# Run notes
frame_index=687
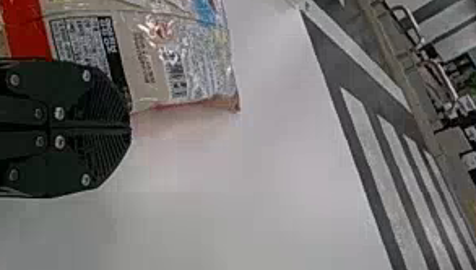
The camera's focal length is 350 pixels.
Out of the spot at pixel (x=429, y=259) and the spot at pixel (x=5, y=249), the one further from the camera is the spot at pixel (x=429, y=259).
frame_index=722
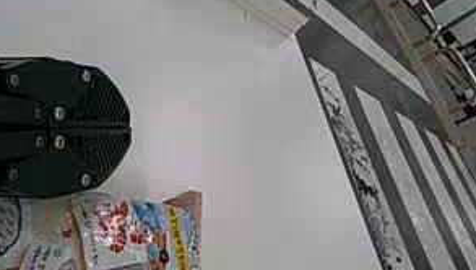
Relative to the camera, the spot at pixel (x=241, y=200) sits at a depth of 0.324 m.
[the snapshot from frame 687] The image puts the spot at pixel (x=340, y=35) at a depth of 4.598 m.
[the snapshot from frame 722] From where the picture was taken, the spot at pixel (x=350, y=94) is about 3.137 m away.
